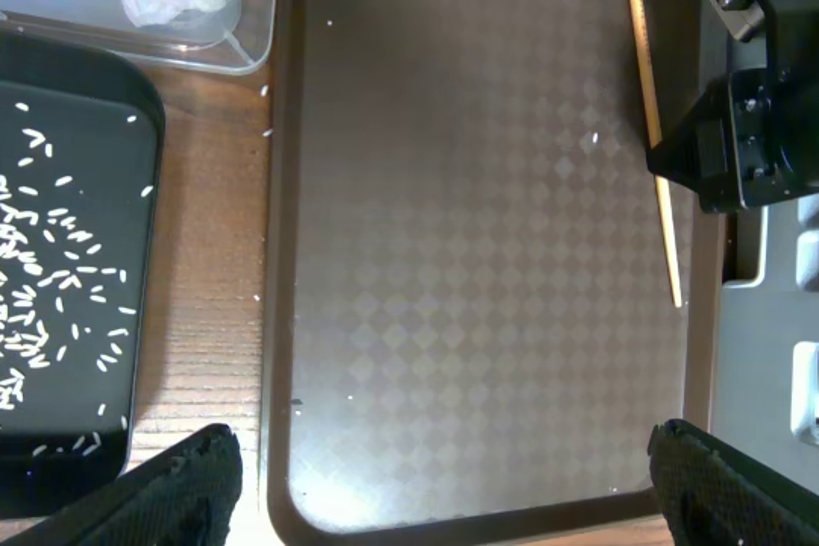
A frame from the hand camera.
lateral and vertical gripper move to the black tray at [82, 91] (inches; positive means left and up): (+6.4, +1.9)
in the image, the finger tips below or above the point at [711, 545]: above
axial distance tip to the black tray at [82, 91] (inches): 6.5
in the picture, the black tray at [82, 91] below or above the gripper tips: above
